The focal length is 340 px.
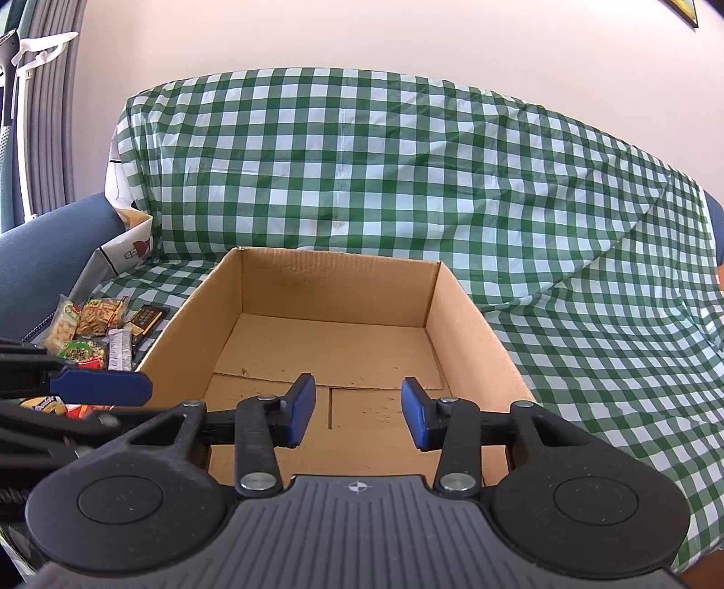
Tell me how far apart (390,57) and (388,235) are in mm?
470

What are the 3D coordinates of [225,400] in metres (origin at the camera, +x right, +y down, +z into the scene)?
(-0.138, 0.099, 0.322)

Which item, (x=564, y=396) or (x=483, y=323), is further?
(x=564, y=396)

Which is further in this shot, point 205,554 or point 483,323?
point 483,323

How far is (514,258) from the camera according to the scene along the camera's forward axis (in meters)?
0.65

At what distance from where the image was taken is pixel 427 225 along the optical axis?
2.078 ft

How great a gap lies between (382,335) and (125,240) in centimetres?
49.0

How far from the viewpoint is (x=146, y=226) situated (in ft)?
1.75

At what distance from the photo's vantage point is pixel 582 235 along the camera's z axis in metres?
0.64

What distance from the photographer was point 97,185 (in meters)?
0.80

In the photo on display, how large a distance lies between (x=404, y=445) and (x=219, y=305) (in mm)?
253

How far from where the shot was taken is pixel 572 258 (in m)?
0.63

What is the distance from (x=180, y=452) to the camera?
62 mm

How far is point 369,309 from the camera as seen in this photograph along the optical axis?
1.542 feet

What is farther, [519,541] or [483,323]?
[483,323]

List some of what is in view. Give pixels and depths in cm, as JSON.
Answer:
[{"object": "open cardboard box", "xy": [466, 308], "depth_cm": 34.8}, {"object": "white paper bag", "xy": [131, 245], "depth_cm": 53.9}]

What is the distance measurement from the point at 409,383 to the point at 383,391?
0.825 ft

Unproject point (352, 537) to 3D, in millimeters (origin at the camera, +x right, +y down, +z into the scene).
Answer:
(-1, 36, 43)
